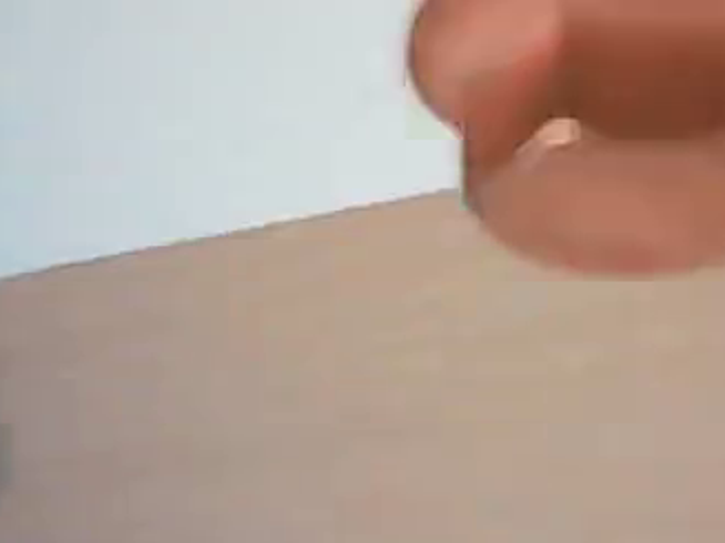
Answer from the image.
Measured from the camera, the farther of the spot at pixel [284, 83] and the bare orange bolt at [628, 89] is the spot at pixel [284, 83].
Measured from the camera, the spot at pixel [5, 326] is 31.4 centimeters away.
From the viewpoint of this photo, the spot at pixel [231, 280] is 30.4 centimeters away.
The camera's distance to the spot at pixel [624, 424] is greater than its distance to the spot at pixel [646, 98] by 24.6 centimeters.
